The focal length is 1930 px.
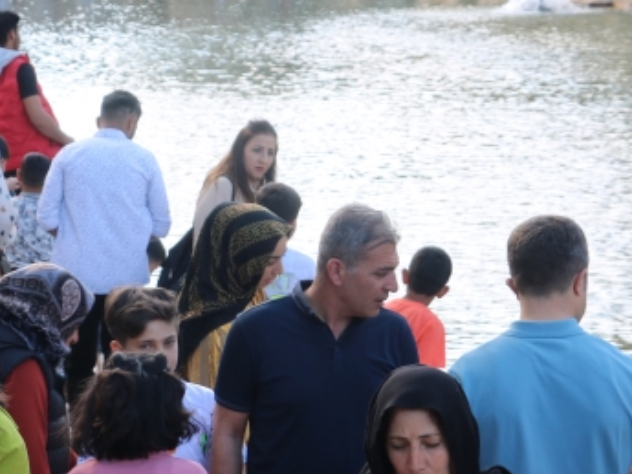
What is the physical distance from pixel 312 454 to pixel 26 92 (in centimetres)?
607

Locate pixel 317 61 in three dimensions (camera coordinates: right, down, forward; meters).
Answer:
(0.03, -2.56, 27.99)

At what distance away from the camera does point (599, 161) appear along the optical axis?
1746cm

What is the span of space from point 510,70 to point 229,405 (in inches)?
861

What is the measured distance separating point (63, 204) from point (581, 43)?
23.6 m

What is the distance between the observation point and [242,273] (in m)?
5.77

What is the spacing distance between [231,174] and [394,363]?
2920 mm

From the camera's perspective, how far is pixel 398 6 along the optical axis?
42956 mm

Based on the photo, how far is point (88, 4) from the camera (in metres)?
44.1

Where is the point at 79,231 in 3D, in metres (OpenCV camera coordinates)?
(-0.97, -0.02, 7.89)

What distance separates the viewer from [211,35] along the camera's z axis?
33133 millimetres

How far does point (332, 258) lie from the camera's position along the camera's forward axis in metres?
4.67

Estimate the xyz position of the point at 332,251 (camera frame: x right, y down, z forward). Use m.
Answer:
(0.04, 0.04, 4.68)

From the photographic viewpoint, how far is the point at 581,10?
131 feet

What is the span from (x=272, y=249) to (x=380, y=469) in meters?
1.95

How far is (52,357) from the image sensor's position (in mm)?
5149

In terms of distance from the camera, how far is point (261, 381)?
4.72 metres

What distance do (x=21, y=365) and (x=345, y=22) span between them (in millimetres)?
32276
